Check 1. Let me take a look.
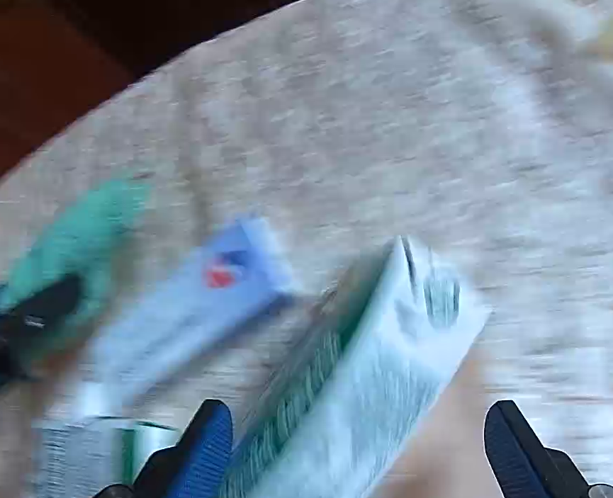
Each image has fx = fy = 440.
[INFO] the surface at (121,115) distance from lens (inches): 13.7
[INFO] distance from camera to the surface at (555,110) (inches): 6.4
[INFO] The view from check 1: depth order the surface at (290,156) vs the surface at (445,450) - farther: surface at (290,156)
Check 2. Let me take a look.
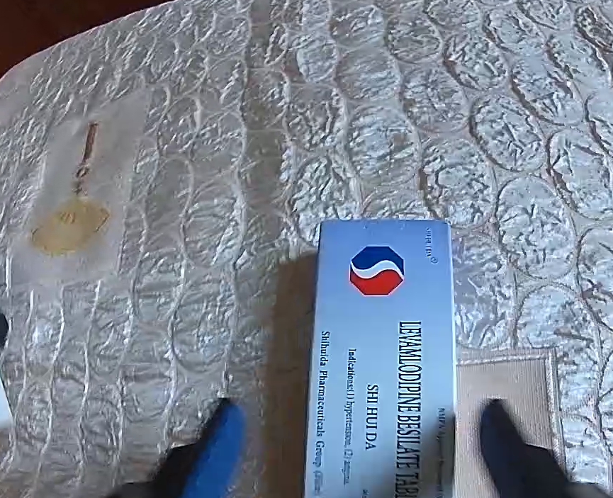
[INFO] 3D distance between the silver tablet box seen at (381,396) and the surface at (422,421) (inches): 0.5
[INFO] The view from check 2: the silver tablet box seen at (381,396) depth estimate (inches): 4.5
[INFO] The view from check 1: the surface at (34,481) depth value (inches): 7.4
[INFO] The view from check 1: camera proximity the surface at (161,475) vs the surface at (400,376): surface at (161,475)
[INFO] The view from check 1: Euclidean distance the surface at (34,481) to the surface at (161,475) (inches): 7.3
